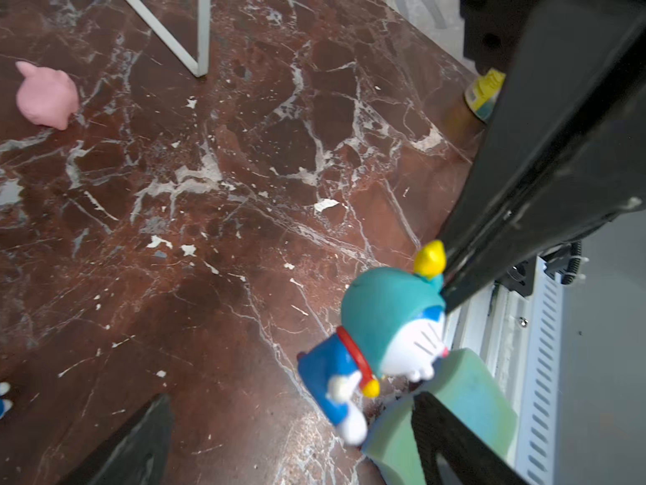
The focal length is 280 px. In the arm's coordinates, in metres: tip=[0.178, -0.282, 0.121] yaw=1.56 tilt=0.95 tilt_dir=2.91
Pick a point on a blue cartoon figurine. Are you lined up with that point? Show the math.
Blue cartoon figurine: pixel (387, 337)
Going straight down, the gripper lands at: (290, 410)
Gap right in the image: about 0.012 m
Gap up in the image: about 0.016 m
Image right, in the arm's axes = (cos(yaw), sin(yaw)) = (cos(1.56), sin(1.56)) = (0.011, 1.000)
Image up, in the arm's axes = (-sin(yaw), cos(yaw)) = (-1.000, 0.011)
Move = gap right * image right + gap up * image up = 0.012 * (0.011, 1.000) + 0.016 * (-1.000, 0.011) = (-0.016, 0.012) m
Target = tip + move = (0.178, -0.282) + (-0.016, 0.012) = (0.162, -0.270) m
Length of the move = sqrt((-0.016)^2 + 0.012^2) = 0.02000 m
Lined up (within 0.02 m)? 0.02000 >= 0.02, so no
